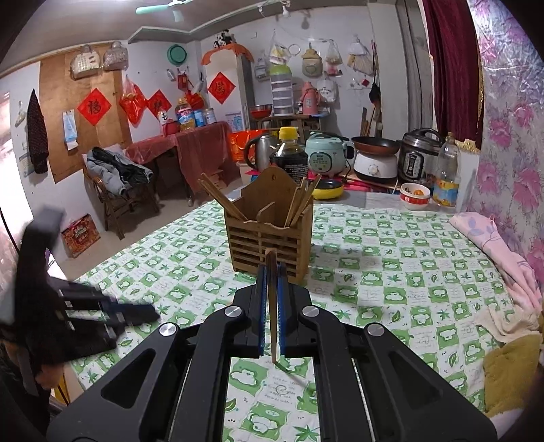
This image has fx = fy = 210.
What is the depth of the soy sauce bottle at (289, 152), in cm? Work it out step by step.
True size ≈ 6.2 cm
Edges: (276, 148), (308, 160)
Size in the image = sqrt((308 - 276)^2 + (160 - 148)^2) = 34 px
Distance = focal length * true size / size in the image = 210 * 6.2 / 34 = 38.3 cm
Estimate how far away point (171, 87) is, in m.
2.321
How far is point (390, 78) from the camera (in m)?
1.578
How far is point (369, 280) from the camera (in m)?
0.351
